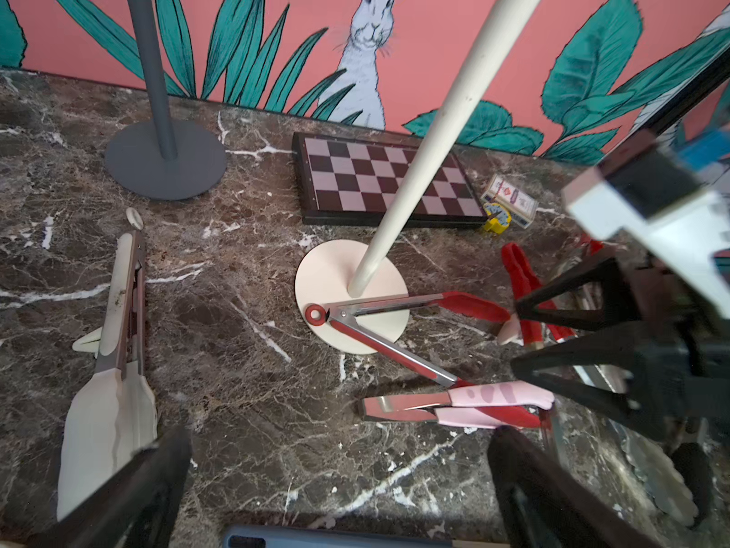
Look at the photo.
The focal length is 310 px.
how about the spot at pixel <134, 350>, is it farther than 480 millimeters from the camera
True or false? False.
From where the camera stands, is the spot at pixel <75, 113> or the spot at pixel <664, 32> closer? Going with the spot at pixel <75, 113>.
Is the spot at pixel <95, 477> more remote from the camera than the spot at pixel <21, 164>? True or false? False.
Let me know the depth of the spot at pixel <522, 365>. 224 millimeters or so.
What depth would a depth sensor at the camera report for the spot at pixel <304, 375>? It's 297 millimeters away.
